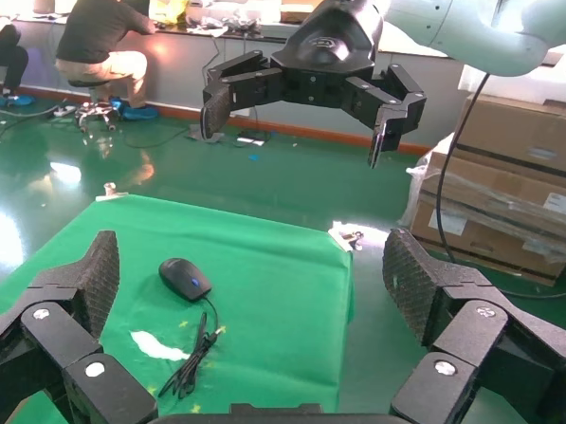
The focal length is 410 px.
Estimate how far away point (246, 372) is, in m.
0.598
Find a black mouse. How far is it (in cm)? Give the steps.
Position in the image: (186, 278)
Edges: (166, 261), (204, 298)
Apparent size = sqrt((204 - 166)^2 + (298 - 261)^2) = 53 px
Real size ≈ 9.8 cm
Depth = focal length * real size / apparent size = 410 * 9.8 / 53 = 75.8 cm
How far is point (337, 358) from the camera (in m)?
0.626
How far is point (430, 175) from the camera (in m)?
1.805
